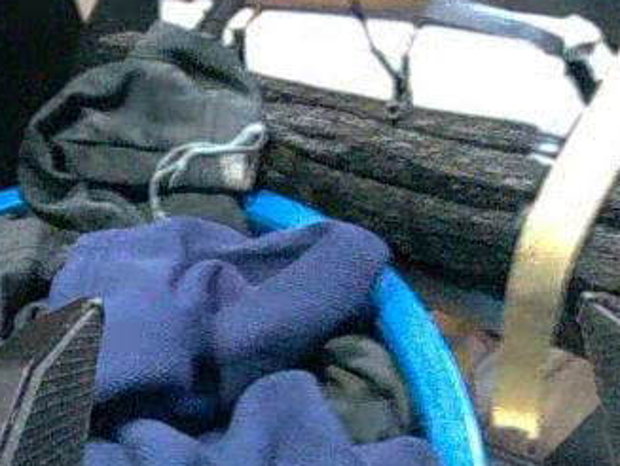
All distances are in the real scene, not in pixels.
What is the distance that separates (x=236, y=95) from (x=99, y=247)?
0.277 ft

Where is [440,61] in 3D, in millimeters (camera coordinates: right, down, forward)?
(48, -64, 290)

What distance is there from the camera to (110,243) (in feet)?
0.884

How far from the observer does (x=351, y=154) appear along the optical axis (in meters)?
0.284

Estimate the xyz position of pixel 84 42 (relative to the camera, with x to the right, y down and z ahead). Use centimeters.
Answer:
(-13.2, -11.1, 44.0)

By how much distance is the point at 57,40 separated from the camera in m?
0.457

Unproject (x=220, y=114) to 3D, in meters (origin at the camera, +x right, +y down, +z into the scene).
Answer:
(-0.035, -0.046, 0.297)

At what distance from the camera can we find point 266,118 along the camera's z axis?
301 mm

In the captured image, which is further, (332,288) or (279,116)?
(279,116)

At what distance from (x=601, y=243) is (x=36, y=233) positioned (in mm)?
190

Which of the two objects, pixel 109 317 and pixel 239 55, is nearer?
pixel 109 317

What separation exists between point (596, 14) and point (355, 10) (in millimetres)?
92

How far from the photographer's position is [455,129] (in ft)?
0.901

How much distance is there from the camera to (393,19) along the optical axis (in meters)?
0.308

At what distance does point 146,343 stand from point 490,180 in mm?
124

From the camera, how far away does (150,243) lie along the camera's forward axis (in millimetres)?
266

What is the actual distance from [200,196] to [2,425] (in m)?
0.221

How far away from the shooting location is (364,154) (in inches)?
11.09

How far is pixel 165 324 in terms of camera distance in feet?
0.686

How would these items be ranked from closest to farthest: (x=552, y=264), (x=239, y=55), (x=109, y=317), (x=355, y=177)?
1. (x=109, y=317)
2. (x=552, y=264)
3. (x=355, y=177)
4. (x=239, y=55)

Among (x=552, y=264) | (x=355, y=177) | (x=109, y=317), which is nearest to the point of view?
(x=109, y=317)
